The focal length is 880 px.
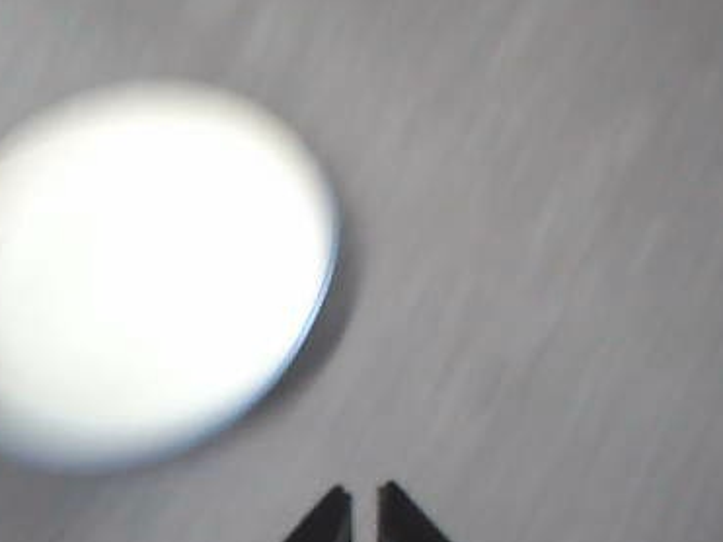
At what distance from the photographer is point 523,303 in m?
0.470

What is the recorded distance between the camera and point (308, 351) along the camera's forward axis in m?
0.456

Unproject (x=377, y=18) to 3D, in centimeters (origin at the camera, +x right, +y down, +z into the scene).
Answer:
(1.1, -17.4, 61.4)

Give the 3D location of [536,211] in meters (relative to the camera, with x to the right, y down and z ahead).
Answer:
(0.101, -0.034, 0.507)

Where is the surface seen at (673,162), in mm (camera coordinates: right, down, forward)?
(185, -64, 525)

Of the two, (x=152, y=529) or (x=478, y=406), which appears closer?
(x=152, y=529)

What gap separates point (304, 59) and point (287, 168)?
10.9 centimetres

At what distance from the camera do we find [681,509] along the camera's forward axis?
40.0cm

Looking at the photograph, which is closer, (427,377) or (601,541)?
(601,541)

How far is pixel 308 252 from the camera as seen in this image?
1.580 ft

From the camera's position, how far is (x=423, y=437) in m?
0.425

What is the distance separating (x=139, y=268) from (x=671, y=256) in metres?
0.291

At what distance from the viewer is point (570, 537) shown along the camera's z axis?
0.395 meters

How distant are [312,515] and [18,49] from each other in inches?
22.79

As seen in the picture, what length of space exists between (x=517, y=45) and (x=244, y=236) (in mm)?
237

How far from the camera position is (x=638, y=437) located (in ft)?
1.383

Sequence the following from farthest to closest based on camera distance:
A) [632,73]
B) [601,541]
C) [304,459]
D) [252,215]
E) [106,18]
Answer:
[106,18], [632,73], [252,215], [304,459], [601,541]

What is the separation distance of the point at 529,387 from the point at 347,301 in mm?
106

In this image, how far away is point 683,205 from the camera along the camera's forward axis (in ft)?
1.657

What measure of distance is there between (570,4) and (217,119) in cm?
26.1

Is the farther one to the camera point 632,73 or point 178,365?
point 632,73

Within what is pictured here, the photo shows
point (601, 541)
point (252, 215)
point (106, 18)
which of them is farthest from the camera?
point (106, 18)

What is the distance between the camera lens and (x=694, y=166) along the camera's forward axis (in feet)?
1.713
